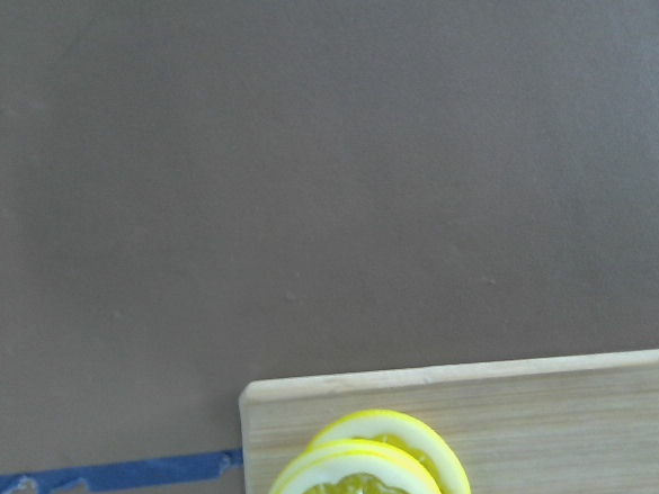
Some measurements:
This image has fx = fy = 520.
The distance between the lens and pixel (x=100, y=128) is twenty centimetres.
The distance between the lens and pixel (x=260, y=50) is twenty centimetres.
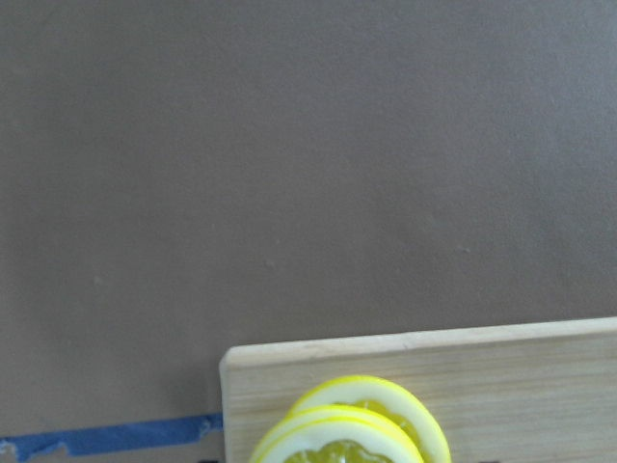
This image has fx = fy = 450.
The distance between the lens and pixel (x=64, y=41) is seventeen centimetres.
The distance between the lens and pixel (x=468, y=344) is fifteen centimetres.
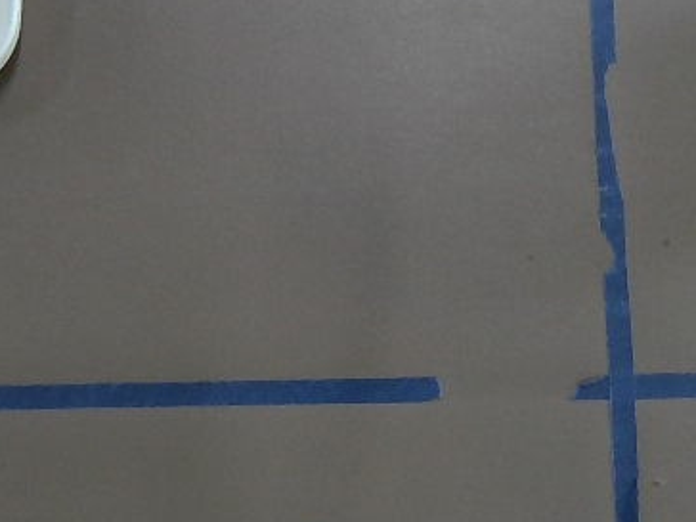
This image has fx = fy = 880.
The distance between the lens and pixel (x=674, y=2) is thirty-eight centimetres.
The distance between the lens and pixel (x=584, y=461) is thirty-five centimetres.
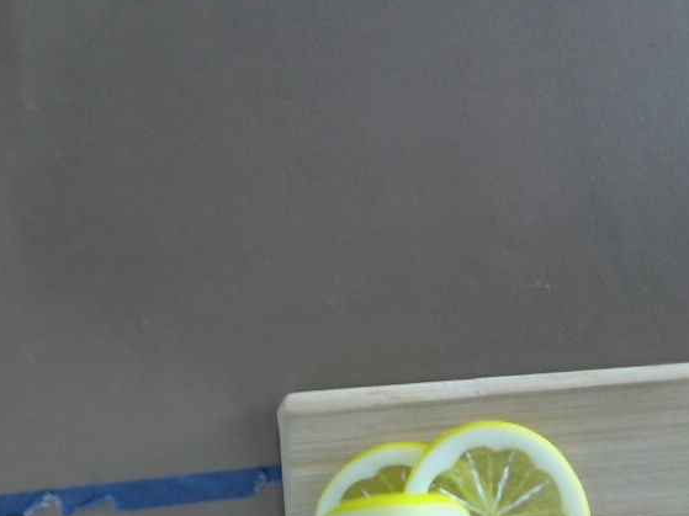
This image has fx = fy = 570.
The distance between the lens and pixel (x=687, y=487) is eighteen centimetres.
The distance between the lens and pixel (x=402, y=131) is twenty centimetres.
